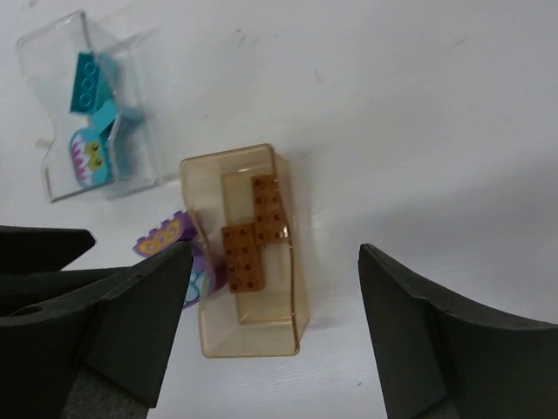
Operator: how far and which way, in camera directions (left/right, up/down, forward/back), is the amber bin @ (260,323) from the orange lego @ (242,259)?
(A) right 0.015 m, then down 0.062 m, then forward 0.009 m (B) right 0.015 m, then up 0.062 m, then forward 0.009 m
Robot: (A) right 0.015 m, then down 0.062 m, then forward 0.009 m
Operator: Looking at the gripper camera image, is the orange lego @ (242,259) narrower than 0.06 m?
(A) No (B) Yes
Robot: (B) Yes
